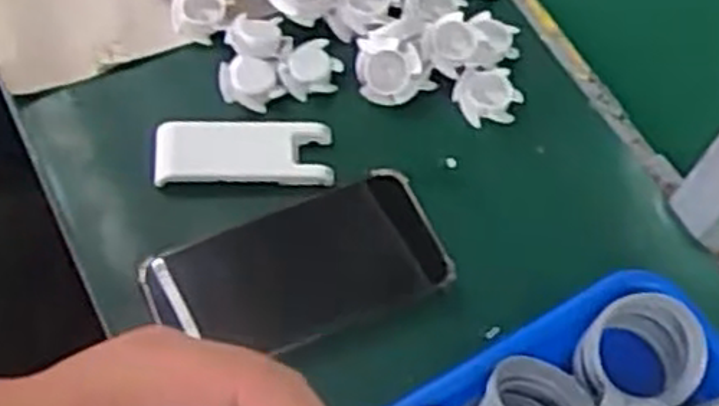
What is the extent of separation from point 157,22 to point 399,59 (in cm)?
16.3

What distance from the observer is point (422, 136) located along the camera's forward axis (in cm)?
61.0

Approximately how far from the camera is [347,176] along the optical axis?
0.587m

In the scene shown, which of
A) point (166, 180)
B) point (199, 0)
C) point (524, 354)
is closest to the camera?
point (524, 354)

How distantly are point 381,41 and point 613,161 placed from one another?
0.164 meters

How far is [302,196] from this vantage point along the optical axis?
58.1cm

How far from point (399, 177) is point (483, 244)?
0.064 metres

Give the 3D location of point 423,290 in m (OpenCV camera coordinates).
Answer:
(0.036, 0.049, 0.546)

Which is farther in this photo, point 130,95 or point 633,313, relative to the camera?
point 130,95

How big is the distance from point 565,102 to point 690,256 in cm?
12.8

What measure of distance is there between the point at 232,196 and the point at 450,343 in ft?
0.512

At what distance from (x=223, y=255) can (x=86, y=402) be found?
0.247 metres

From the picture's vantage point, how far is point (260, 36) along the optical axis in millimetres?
625

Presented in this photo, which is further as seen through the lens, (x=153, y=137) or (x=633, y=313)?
(x=153, y=137)

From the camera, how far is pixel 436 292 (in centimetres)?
54.7

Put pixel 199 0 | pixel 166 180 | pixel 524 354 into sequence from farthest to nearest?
pixel 199 0
pixel 166 180
pixel 524 354

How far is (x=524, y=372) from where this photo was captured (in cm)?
51.4

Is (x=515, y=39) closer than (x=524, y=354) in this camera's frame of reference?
No

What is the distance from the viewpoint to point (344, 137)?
0.602 metres

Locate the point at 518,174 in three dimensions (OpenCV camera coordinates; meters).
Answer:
(0.099, -0.017, 0.606)

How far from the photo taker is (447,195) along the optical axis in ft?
1.959

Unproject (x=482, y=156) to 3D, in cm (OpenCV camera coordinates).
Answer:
(7.7, -2.9, 61.0)

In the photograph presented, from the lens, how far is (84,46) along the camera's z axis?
62.7 centimetres
